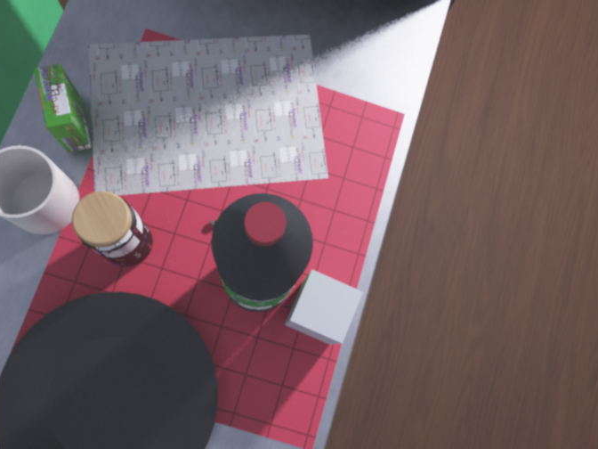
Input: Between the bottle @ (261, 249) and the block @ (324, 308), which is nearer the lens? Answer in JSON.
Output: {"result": "bottle"}
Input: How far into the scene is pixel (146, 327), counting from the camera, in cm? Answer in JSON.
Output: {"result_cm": 68.7}
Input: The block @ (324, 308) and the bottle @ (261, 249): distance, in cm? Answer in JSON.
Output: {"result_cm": 20.4}
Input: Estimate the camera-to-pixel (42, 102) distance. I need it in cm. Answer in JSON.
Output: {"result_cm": 66.2}
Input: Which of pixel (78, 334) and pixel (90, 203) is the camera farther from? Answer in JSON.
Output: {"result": "pixel (78, 334)"}
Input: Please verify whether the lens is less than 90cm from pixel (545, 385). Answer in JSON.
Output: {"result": false}
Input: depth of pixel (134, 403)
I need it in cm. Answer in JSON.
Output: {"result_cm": 67.3}
